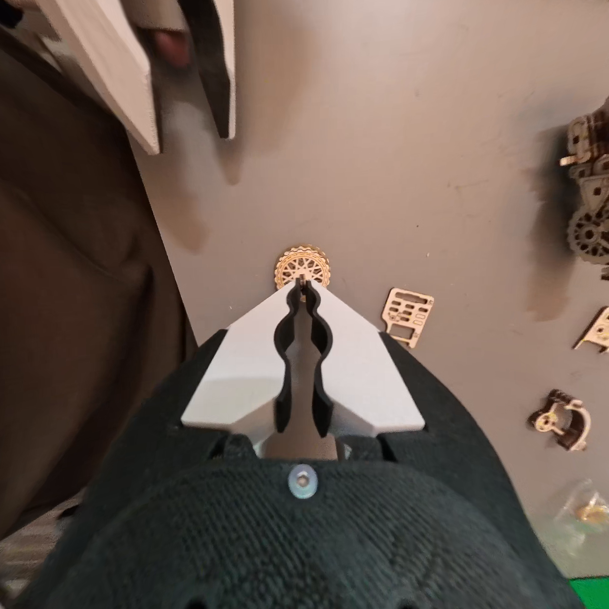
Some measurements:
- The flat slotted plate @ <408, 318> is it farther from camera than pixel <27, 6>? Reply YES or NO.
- YES
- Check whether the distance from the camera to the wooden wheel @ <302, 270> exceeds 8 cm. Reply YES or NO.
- YES
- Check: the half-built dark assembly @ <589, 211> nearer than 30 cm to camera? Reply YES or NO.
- YES
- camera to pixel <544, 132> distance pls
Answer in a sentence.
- From the viewpoint of this photo, pixel <544, 132> is 13.5 cm away.
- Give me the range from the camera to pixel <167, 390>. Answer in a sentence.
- The range from the camera to pixel <167, 390> is 7.2 cm.
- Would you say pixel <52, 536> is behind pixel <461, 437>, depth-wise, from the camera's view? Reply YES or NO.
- YES
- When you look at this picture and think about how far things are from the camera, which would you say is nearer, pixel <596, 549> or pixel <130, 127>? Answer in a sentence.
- Between pixel <130, 127> and pixel <596, 549>, the nearer to the camera turns out to be pixel <130, 127>.
